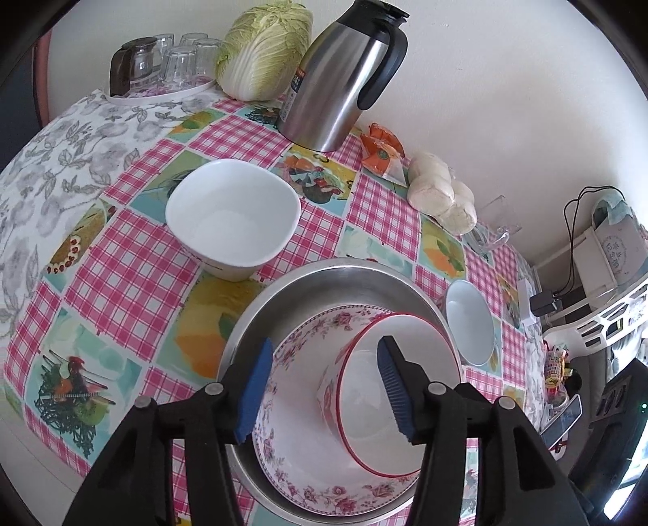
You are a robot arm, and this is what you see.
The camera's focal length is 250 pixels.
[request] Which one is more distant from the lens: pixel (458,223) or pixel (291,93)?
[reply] pixel (458,223)
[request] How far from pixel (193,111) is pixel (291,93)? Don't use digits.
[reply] seventeen centimetres
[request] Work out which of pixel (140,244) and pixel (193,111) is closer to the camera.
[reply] pixel (140,244)
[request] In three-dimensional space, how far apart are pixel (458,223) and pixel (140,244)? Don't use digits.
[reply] forty-eight centimetres
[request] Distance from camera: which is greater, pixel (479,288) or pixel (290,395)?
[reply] pixel (479,288)
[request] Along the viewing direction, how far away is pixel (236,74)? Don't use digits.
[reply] twenty-nine centimetres
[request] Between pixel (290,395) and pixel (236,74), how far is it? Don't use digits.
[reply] forty-six centimetres
